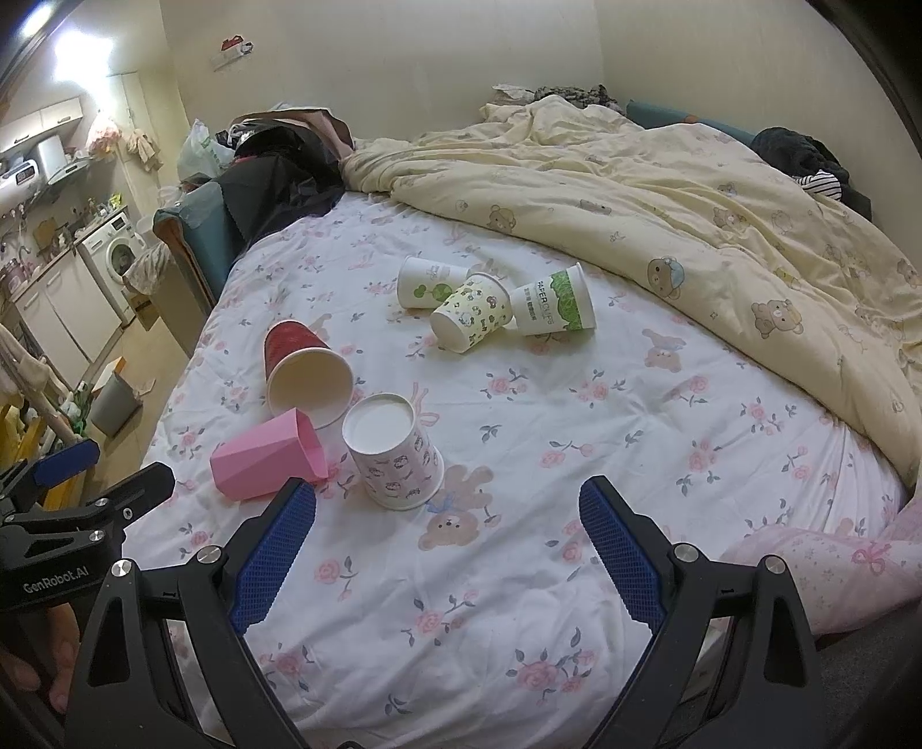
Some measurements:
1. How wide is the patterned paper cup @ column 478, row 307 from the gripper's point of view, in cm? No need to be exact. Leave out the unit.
6
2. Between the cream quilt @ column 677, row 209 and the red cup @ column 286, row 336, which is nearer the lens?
red cup
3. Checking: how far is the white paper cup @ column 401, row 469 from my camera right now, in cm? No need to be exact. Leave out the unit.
24
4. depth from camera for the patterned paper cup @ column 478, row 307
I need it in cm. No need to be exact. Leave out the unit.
35
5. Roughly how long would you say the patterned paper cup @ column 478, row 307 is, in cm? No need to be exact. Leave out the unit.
9
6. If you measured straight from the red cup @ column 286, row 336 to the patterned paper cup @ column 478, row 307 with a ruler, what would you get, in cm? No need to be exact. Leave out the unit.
20
